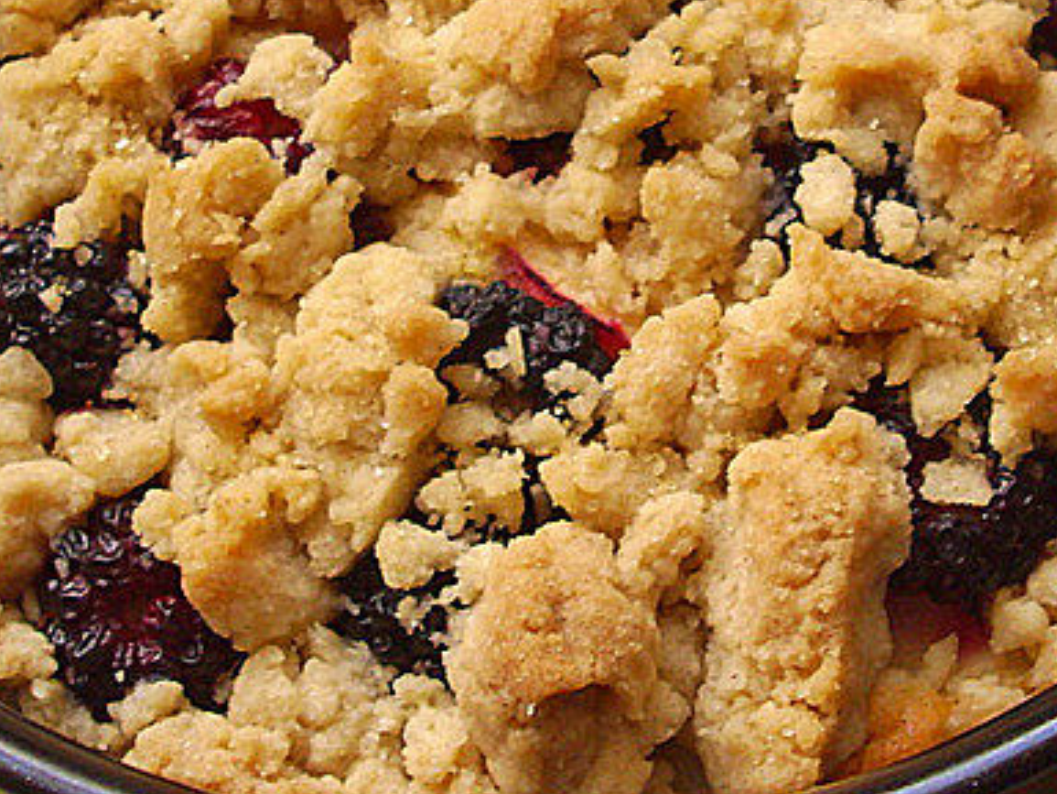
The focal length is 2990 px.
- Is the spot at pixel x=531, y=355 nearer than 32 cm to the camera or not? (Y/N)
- N
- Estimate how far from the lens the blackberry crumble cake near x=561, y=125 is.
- 42.2 cm
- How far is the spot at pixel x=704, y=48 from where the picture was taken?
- 42.1 cm
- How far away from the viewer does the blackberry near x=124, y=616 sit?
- 40.2 cm
